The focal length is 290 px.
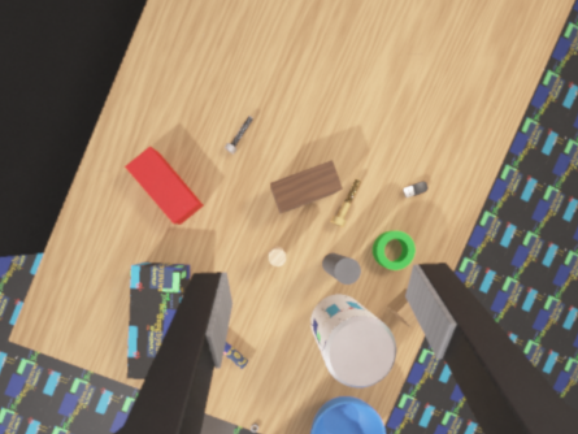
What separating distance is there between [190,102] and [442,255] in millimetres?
391

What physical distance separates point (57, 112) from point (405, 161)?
678 millimetres

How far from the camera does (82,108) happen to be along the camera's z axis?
69.1 centimetres

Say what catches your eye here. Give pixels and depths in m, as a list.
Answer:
- cylinder [277,256]: 0.339 m
- block [305,186]: 0.349 m
- can [352,342]: 0.278 m
- bolt [346,205]: 0.383 m

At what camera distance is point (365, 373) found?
277 millimetres

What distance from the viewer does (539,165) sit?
1.250m

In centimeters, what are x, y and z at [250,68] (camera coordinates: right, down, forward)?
(-4.8, -18.6, 40.1)

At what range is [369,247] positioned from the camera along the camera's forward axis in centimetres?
39.6

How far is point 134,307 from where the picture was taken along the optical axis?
0.336 meters

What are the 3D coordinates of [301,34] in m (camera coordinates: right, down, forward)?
(0.019, -0.230, 0.407)

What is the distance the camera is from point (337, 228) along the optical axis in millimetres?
395

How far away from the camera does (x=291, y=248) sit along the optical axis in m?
0.390

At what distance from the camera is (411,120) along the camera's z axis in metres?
0.409
